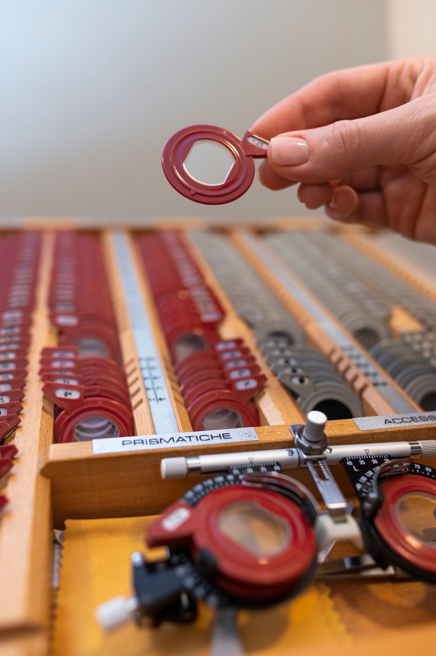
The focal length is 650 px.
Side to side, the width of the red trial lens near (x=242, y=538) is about 3.9cm.
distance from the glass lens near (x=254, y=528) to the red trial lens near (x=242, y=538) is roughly 0.6cm
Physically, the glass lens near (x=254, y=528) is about 2.3cm in length.
